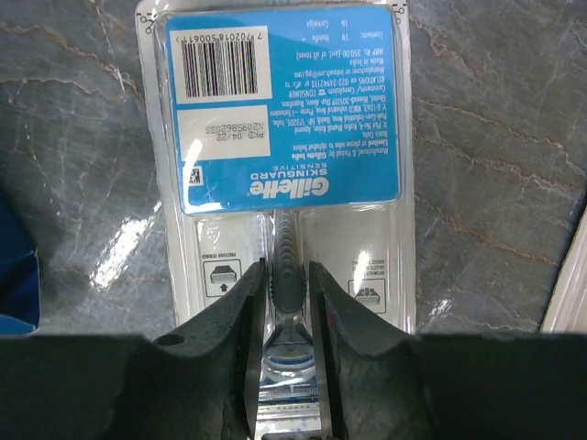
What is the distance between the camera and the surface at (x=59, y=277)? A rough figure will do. Roughly 15 centimeters.
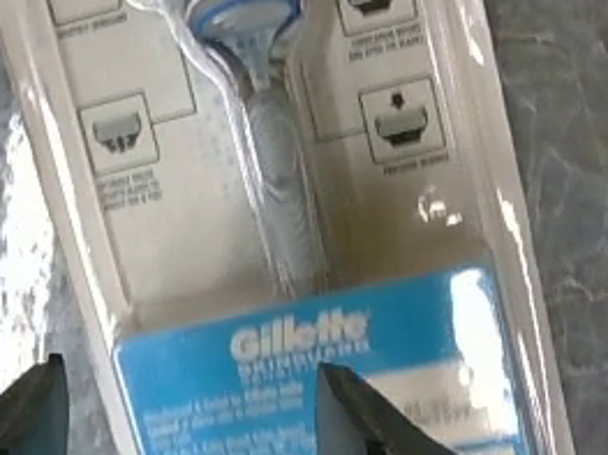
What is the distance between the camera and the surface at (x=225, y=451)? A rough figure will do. Roughly 19 centimeters.
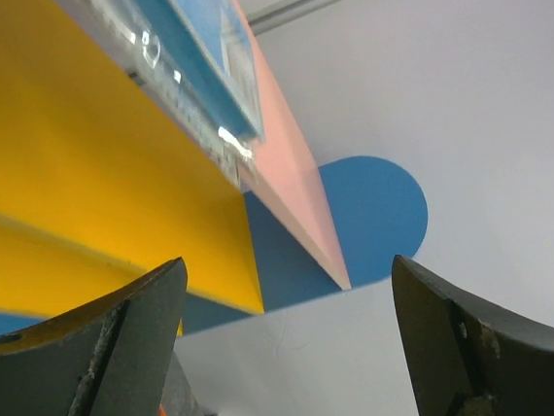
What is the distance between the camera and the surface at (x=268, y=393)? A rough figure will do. Roughly 83 centimeters.
